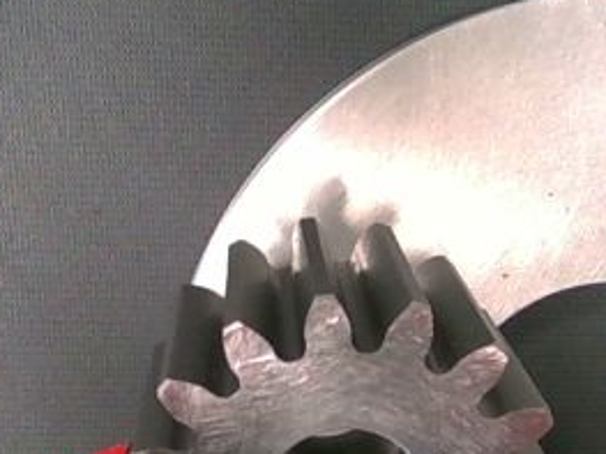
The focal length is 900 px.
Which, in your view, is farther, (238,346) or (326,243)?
(326,243)

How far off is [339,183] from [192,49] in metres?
0.029

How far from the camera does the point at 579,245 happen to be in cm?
12.7

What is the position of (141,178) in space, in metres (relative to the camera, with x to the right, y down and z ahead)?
(-0.024, -0.007, 0.131)

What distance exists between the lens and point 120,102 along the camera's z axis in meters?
0.128

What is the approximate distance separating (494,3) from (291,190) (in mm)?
39

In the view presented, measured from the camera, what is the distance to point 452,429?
0.084 meters

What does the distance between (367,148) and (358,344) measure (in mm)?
43

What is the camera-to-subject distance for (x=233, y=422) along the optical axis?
0.270ft

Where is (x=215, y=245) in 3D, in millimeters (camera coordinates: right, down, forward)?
(-12, 3, 122)

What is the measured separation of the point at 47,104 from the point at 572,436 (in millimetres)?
93

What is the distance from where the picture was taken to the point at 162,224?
13.2 cm

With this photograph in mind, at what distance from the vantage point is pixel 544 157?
0.405ft

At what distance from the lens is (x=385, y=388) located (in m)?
0.082

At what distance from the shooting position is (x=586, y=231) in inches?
4.97

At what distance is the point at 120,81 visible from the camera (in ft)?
0.418

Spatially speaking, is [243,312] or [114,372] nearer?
[243,312]

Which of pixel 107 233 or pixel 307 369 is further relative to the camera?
pixel 107 233

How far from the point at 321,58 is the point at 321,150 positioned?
1.6cm

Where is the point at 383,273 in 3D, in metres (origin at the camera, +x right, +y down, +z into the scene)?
(0.008, 0.005, 0.094)
